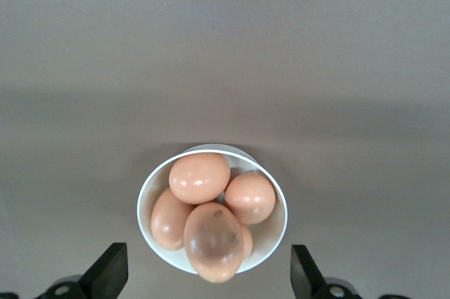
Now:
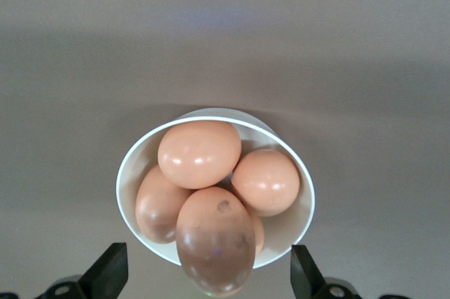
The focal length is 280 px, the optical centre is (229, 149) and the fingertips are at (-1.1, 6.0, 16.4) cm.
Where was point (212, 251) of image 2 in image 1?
[211, 246]
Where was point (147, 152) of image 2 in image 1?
[159, 180]
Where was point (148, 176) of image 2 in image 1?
[161, 198]
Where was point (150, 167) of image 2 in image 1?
[162, 191]
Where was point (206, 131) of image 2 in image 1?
[204, 161]
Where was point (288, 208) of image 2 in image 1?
[269, 217]
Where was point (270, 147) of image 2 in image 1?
[253, 171]
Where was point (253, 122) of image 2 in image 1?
[239, 153]
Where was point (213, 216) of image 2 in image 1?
[211, 221]
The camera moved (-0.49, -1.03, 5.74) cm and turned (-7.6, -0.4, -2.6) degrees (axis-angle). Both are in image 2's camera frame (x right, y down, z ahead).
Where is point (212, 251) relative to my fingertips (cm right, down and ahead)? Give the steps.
In image 1: (211, 246)
Lens distortion: small
Corrected for the turn = (211, 246) rotated by (7.6, 0.4, 2.6) degrees = (210, 205)
Disparity in y = 205 − 251 = -46 px
Pixels from centre = 205 − 149 = 56 px
Depth = (focal length × move down − pixels from centre × move ahead) / disparity = (280 × (-1.03) − 56 × 5.74) / (-46) = (-288.4 − 321.44) / (-46) = -609.84 / (-46) = 13.3 cm
Right of the camera = (x − centre x) × depth / focal length = (212 − 229) × 13.3 / 280 = -0.8 cm
Down from the camera = (y − centre y) × depth / focal length = (251 − 149) × 13.3 / 280 = 4.8 cm
Offset = (right, down, depth) − fingertips = (-0.8, 4.8, 13.3) − (-1.1, 6.0, 16.4) = (0.3, -1.2, -3.1) cm
Between the fingers? maybe
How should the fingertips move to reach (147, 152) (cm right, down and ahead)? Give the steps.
In image 1: (159, 180)
Lens distortion: small
Corrected for the turn = (159, 180) rotated by (7.6, 0.4, 2.6) degrees = (161, 140)
Disparity in x = 161 − 147 = 14 px
Pixels from centre = 161 − 229 = -68 px
Depth = (focal length × move right − pixels from centre × move ahead) / disparity = (280 × (-0.49) − (-68) × 5.74) / 14 = (-137.2 − (-390.32)) / 14 = 253.12 / 14 = 18.1 cm
Right of the camera = (x − centre x) × depth / focal length = (147 − 229) × 18.1 / 280 = -5.3 cm
Down from the camera = (y − centre y) × depth / focal length = (152 − 149) × 18.1 / 280 = 0.2 cm
Offset = (right, down, depth) − fingertips = (-5.3, 0.2, 18.1) − (-1.1, 6.0, 16.4) = (-4.2, -5.8, 1.7) cm
Between the fingers? no
